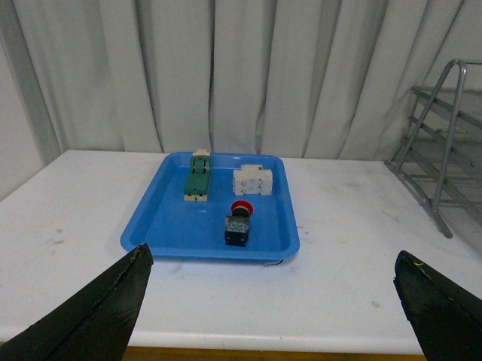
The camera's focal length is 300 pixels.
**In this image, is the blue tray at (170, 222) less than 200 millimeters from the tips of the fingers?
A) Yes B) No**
B)

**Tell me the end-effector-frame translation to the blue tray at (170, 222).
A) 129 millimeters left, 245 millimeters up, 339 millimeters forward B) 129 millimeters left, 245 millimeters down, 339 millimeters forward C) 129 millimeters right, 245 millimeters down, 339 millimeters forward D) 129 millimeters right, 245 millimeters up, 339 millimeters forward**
B)

